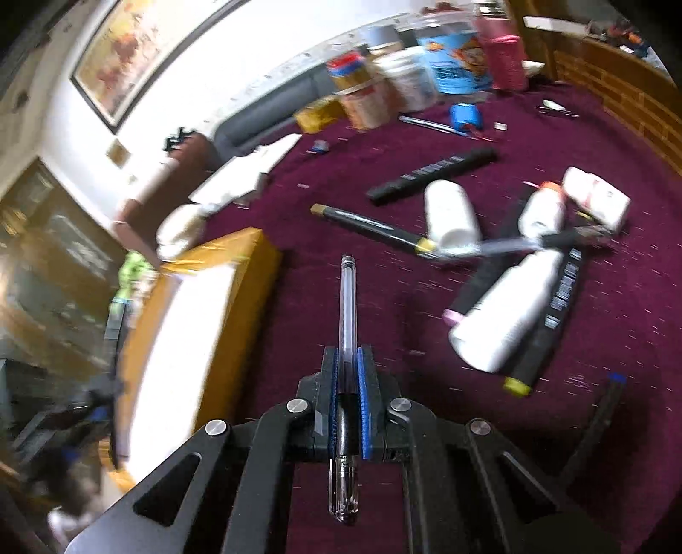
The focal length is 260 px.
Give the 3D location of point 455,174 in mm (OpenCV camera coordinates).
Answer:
(111, -112, 223)

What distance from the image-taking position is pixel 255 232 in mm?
245

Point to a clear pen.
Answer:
(348, 341)

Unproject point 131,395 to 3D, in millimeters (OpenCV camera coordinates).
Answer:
(-294, 150, 253)

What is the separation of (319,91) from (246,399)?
1.469 meters

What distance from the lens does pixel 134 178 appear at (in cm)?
175.1

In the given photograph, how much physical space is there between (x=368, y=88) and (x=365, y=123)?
0.062 m

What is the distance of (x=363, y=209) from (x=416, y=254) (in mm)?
92

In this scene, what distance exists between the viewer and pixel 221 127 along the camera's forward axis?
1.331 m

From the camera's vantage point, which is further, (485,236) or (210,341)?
(210,341)

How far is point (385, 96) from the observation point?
0.322 m

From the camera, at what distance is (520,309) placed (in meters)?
0.113

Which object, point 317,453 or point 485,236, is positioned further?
point 485,236

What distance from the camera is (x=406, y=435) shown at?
0.069 meters

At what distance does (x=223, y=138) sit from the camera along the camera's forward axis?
1.336 meters

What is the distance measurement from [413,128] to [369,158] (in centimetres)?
8.8

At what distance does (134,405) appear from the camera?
253 millimetres

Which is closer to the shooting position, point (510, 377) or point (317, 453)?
point (317, 453)
